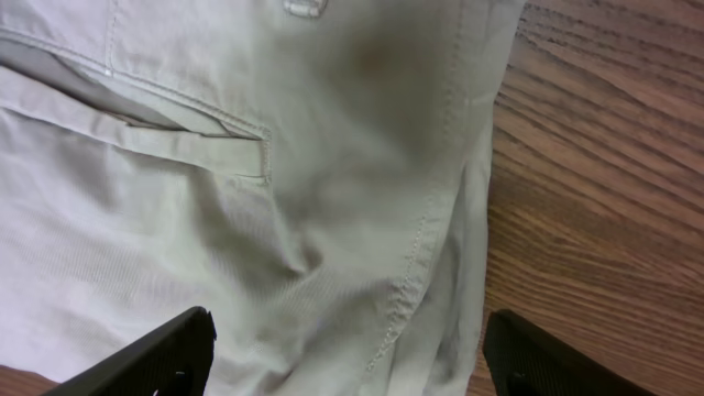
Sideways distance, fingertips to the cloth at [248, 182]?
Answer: From here, 4.8 cm left.
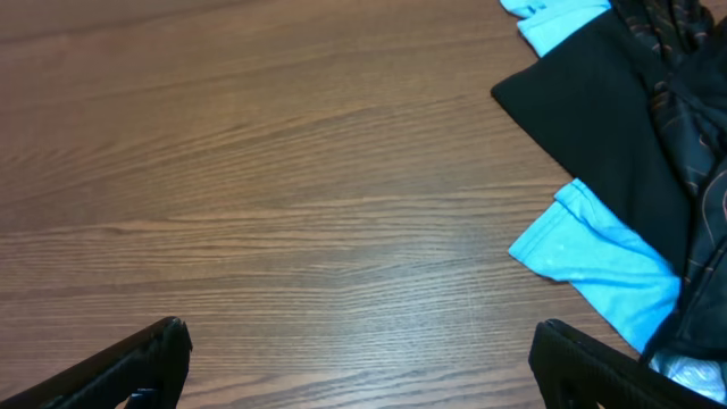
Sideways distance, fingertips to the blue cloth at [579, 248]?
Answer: From here, 19.0 cm right.
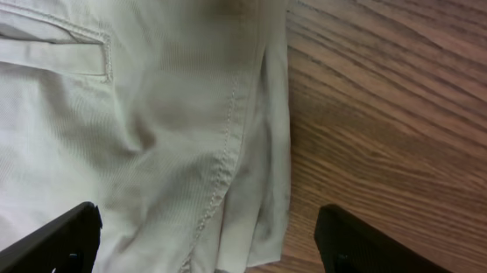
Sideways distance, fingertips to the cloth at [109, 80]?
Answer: From here, 5.7 cm left.
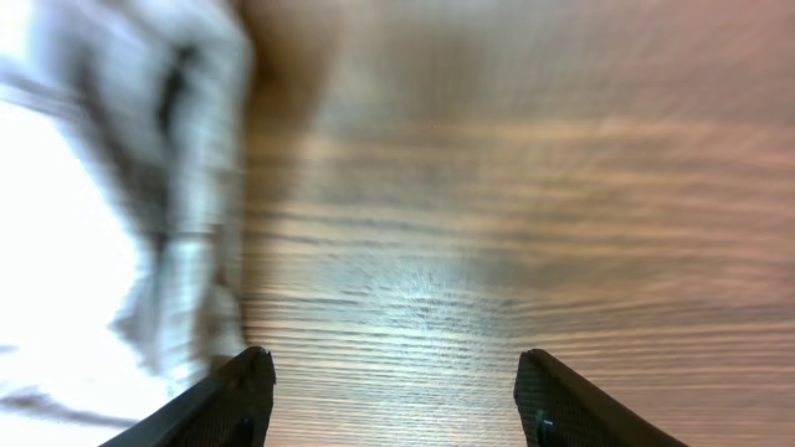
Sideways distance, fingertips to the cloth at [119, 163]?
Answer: From here, 10.4 cm left.
